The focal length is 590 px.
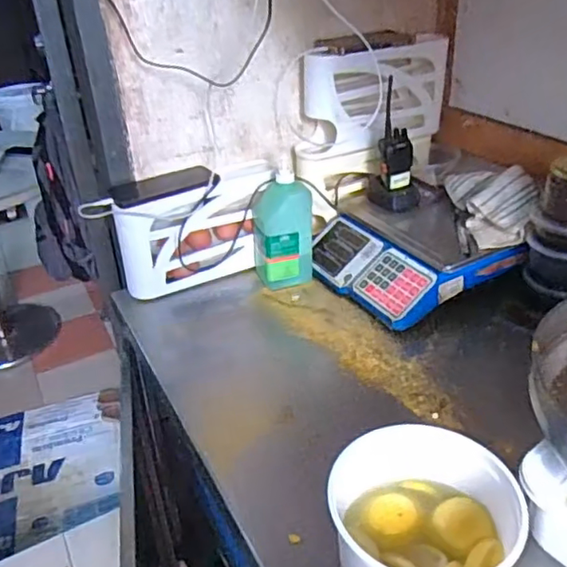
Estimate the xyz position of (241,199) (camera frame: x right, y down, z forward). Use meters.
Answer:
(-0.072, -0.143, 1.001)

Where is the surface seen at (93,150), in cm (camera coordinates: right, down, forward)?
(-32.6, -22.9, 101.2)

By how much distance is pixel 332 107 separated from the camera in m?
0.980

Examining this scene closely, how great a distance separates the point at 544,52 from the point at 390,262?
1.325ft

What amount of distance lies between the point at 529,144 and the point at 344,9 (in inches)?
15.55

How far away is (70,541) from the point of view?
1391mm

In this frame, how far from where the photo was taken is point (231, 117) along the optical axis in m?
1.007

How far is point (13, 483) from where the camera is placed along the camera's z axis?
5.742ft

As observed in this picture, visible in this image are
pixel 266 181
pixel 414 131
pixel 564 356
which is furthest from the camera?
pixel 414 131

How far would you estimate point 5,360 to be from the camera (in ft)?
7.504

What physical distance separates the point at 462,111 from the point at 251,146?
0.415 m

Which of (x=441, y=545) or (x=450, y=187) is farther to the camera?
(x=450, y=187)

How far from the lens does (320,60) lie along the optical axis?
3.115ft

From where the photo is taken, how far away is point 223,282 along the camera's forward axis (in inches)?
42.19

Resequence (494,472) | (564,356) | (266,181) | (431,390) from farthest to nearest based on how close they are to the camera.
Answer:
(266,181) → (431,390) → (564,356) → (494,472)

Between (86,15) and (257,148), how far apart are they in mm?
346

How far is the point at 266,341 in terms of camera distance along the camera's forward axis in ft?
3.351

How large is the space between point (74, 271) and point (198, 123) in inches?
38.10

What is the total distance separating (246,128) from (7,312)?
1.672 meters

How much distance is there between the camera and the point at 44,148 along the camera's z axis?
1627 millimetres

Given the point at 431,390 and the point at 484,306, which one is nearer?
the point at 431,390

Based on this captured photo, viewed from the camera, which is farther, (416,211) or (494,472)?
(416,211)

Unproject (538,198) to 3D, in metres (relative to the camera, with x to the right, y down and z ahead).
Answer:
(0.391, -0.131, 0.895)
